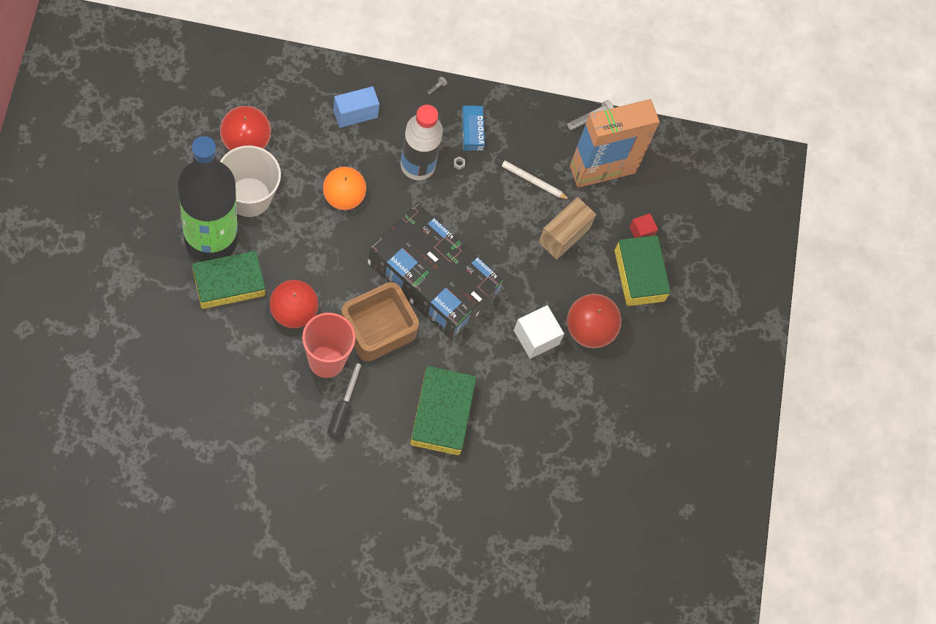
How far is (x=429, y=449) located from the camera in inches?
94.55

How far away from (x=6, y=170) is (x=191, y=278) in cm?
31.4

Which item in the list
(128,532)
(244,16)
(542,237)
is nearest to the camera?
(128,532)

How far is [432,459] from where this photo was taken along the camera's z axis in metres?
2.401

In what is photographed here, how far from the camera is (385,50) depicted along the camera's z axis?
3334mm

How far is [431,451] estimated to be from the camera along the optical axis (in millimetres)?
2405

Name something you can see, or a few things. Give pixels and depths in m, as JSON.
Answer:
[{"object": "bottle", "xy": [421, 144], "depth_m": 2.440}, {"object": "box", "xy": [613, 142], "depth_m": 2.451}]

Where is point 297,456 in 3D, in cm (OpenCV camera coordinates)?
(-23.5, 19.9, 238.1)

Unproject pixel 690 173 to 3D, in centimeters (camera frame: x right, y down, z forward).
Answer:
(33.5, -20.9, 260.1)

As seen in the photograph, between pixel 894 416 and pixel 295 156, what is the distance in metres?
1.293

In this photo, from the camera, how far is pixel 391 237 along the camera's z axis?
244.4 centimetres

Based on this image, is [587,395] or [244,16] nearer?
[587,395]

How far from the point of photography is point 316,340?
94.95 inches

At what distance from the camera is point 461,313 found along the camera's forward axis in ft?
7.923

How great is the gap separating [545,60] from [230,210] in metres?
1.185

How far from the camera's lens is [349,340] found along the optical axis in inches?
93.31

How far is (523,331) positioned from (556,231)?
6.20 inches

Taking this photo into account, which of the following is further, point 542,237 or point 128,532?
point 542,237
